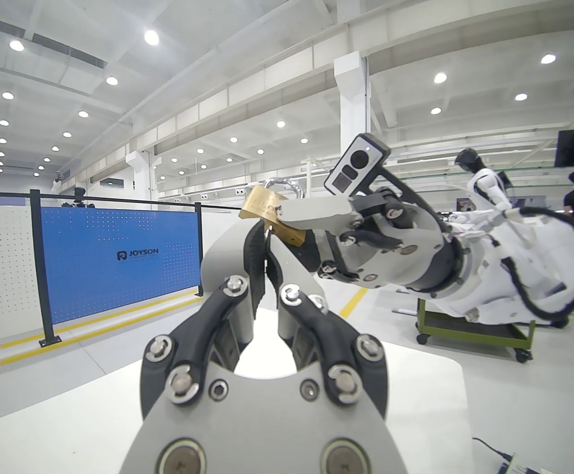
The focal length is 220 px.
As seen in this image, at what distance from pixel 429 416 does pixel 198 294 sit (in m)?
2.626

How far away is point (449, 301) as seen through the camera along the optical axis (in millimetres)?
201

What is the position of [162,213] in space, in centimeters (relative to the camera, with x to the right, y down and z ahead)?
(-116.1, -27.7, 226.9)

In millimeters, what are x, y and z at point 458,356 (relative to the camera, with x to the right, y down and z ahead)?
(1355, 843, 1453)

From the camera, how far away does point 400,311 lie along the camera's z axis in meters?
2.239

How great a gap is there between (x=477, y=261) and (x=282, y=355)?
1.428 feet

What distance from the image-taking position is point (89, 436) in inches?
10.94

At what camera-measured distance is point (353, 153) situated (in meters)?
0.217

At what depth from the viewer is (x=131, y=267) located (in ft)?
6.620

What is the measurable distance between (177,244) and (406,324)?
2519 millimetres

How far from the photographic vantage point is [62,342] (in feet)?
4.894

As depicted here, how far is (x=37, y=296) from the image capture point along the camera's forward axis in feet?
4.829

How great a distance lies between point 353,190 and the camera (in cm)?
22.9

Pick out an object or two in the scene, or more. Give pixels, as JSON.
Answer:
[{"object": "key", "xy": [270, 232]}]

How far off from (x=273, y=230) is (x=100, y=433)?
0.418 metres

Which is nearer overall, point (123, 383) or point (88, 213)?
point (123, 383)

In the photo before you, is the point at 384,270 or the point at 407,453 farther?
the point at 407,453

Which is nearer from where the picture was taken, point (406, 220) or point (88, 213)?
point (406, 220)
